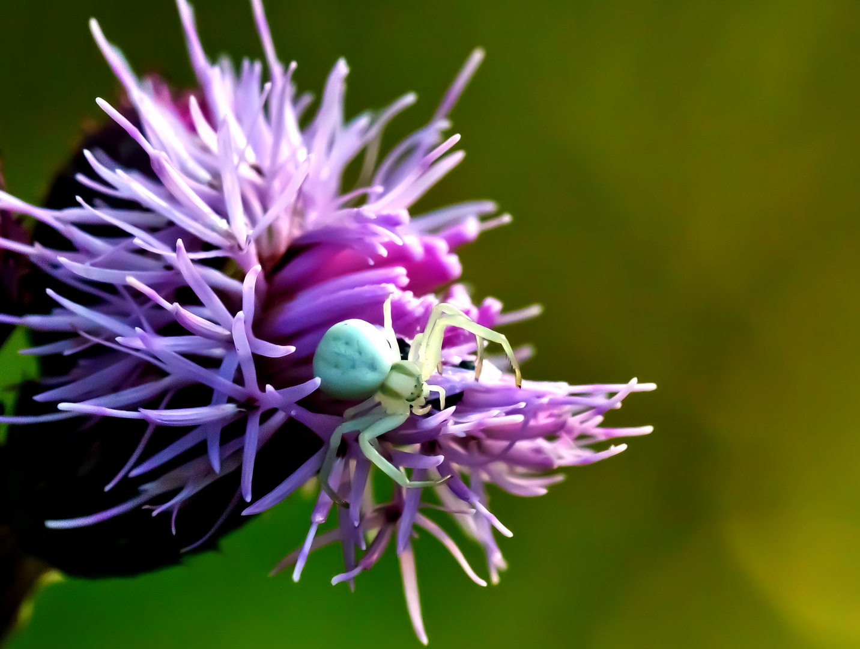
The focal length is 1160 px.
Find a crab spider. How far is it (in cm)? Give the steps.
Position in the image: (388, 380)
Edge pixels: (320, 469), (463, 312)
Size in the image = sqrt((463 - 320)^2 + (469 - 312)^2) = 212 px
Real size ≈ 1.2 cm
Distance = focal length * real size / size in the image = 1160 * 1.2 / 212 = 6.6 cm
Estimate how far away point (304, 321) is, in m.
0.069
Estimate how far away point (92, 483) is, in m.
0.068
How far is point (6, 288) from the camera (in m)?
0.070
